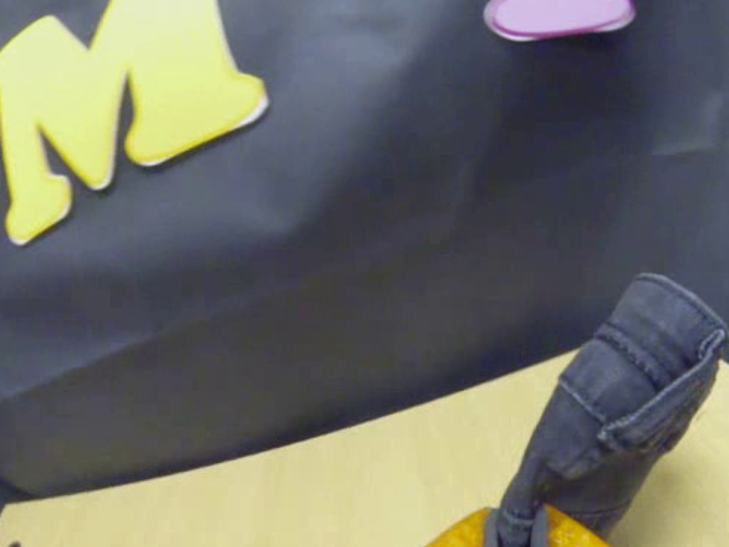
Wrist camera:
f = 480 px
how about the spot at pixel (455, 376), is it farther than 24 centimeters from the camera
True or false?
True
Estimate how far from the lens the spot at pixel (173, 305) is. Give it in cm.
46.5 centimeters
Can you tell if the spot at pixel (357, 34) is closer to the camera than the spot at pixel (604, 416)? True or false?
False
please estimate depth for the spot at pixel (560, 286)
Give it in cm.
47.2 centimeters
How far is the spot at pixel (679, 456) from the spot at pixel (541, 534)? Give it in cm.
24.9 centimeters
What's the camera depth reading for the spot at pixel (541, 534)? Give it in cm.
10.4 centimeters
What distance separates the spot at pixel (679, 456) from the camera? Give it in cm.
26.1 centimeters
